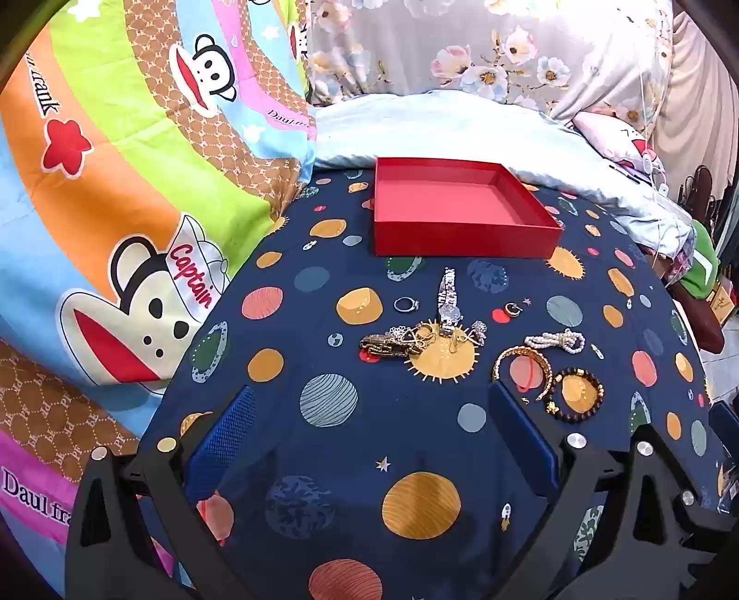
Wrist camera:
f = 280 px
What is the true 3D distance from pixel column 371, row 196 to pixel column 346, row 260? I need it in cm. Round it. Around 18 centimeters.
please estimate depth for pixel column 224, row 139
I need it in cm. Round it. Maybe 38 centimeters.
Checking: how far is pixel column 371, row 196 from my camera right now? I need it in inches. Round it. Approximately 18 inches.
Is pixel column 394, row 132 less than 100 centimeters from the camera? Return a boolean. true
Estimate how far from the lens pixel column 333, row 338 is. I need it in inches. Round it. That's 10 inches.
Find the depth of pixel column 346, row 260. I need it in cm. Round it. Looks like 34 centimeters.
